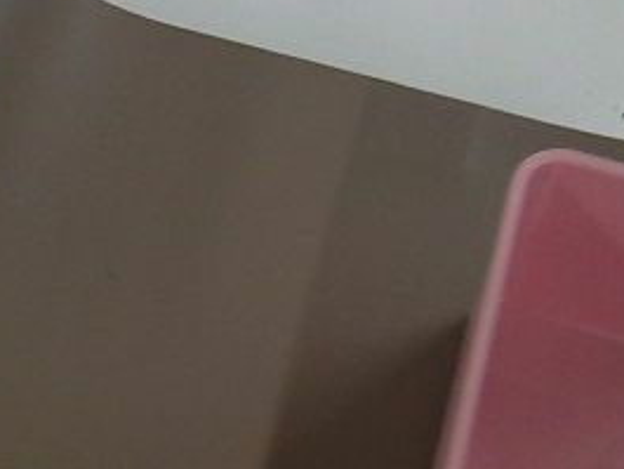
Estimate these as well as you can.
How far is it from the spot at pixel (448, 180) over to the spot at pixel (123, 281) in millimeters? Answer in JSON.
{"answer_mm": 135}

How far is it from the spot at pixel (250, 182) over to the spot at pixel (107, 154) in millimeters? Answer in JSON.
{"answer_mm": 60}

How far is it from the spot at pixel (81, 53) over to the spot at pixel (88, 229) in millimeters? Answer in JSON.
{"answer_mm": 83}

